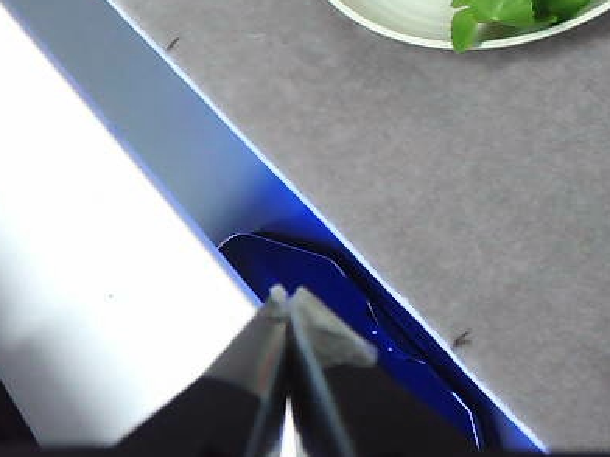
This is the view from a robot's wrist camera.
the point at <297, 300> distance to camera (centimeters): 12.8
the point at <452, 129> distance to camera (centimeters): 32.9
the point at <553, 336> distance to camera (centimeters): 30.1
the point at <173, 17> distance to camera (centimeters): 38.2
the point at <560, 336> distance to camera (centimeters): 30.0
